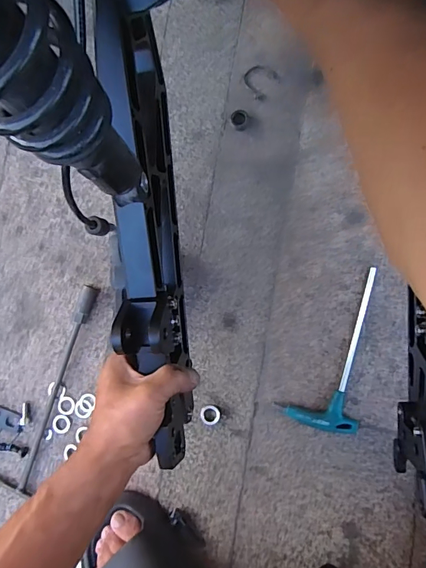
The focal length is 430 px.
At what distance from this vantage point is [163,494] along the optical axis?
528 millimetres

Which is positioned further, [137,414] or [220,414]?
[220,414]

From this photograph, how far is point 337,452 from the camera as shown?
0.510 metres

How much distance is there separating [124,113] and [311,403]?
1.260ft

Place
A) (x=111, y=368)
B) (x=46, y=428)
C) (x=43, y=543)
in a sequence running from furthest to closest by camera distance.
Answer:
(x=46, y=428) → (x=111, y=368) → (x=43, y=543)

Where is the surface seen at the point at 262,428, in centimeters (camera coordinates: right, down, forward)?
(6.0, 17.6, 51.8)

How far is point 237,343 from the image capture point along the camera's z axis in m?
0.531

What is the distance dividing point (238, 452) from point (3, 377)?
329mm

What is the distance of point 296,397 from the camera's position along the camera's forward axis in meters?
0.515

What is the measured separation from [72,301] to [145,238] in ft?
0.933

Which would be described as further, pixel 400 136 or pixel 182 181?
pixel 182 181

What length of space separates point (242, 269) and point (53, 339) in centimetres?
26.7

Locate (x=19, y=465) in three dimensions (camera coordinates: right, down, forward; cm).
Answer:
(-25.2, 23.6, 55.3)

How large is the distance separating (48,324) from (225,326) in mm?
240

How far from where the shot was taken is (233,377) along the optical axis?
1.729 ft

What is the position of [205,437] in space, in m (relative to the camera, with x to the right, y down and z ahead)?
(-0.010, 0.190, 0.525)

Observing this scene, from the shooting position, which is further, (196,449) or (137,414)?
(196,449)

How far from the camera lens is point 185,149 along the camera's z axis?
0.558m

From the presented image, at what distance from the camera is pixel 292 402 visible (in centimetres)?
51.4

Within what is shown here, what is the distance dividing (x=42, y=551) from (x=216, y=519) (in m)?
0.270

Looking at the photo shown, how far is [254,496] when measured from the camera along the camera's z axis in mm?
513

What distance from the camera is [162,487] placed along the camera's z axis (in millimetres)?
529

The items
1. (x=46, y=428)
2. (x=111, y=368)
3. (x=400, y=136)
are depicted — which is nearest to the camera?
(x=400, y=136)
